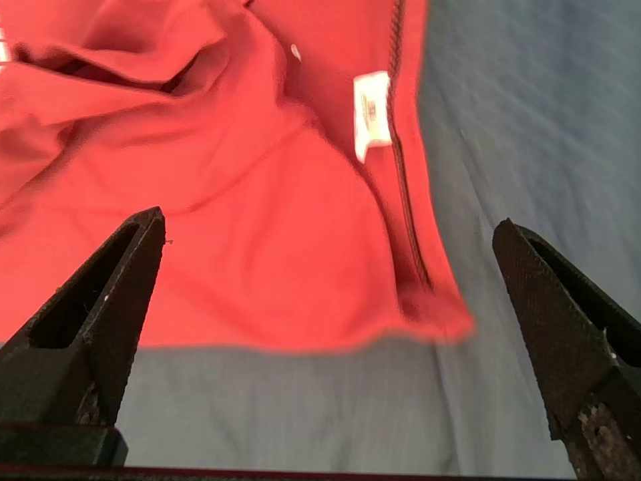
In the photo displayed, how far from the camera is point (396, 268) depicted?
0.589ft

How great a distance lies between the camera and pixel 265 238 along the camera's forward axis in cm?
19.0

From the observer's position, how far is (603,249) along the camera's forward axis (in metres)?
0.16

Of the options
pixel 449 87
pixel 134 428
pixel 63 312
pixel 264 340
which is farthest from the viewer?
pixel 134 428

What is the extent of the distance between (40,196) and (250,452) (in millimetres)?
180

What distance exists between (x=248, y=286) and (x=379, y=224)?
2.70 inches

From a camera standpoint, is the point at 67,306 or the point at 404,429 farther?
the point at 404,429

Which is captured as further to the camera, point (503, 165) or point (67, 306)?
point (503, 165)

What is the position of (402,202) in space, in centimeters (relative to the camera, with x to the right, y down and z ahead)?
(3.2, -1.5, 17.3)

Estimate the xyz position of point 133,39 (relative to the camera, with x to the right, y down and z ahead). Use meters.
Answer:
(-0.079, -0.086, 0.177)

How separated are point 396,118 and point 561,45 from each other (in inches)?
2.44

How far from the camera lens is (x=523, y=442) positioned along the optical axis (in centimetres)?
19.4

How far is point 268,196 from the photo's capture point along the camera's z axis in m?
0.18

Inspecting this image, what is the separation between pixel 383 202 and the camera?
0.579ft

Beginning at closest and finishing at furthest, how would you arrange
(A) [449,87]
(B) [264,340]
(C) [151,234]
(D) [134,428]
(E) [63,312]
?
(E) [63,312] → (C) [151,234] → (A) [449,87] → (B) [264,340] → (D) [134,428]

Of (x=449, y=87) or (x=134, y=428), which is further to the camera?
(x=134, y=428)

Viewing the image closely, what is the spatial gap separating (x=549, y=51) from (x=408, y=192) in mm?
70

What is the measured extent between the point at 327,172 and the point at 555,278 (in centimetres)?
10.3

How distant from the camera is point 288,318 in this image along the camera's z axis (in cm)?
19.7

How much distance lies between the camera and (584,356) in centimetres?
8.1

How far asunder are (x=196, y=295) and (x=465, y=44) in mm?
159

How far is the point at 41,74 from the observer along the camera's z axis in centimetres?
16.8

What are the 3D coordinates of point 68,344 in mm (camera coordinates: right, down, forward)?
(-48, 20, 78)
